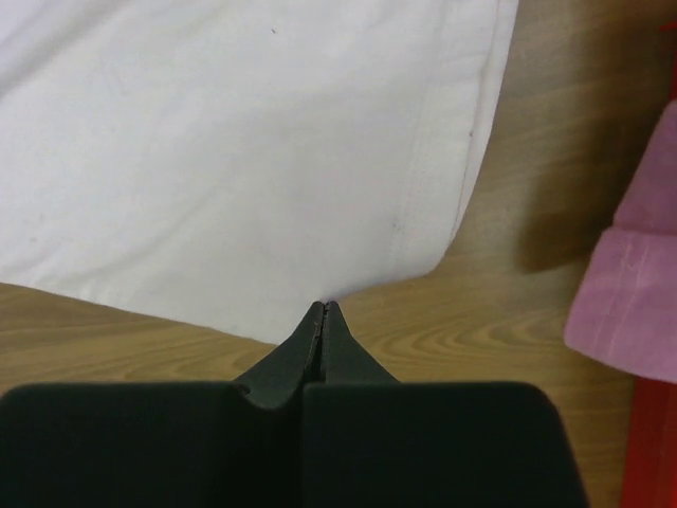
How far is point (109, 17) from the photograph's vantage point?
218mm

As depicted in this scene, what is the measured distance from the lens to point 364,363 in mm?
91

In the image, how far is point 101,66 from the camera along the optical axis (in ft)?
0.749

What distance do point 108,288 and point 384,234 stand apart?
0.192 meters

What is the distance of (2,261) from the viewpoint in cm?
28.7

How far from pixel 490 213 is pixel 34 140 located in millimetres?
274

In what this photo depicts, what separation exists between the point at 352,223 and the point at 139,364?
19.6cm

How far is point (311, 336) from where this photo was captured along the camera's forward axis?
4.35 inches

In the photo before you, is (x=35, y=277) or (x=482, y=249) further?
(x=35, y=277)

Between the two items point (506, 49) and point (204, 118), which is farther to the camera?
point (204, 118)

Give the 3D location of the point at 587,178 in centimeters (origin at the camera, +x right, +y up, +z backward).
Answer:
(12.7, 4.0, -21.2)

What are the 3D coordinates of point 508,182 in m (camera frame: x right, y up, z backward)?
(0.088, 0.039, -0.219)

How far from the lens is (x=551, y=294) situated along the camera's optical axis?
236mm

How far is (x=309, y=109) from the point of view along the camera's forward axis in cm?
22.1

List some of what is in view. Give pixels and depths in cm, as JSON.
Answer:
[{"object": "cloth", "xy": [234, 138], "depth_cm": 23.2}]

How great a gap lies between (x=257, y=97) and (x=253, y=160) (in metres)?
0.034

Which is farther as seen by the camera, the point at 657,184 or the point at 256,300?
the point at 256,300

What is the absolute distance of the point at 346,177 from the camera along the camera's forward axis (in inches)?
9.10
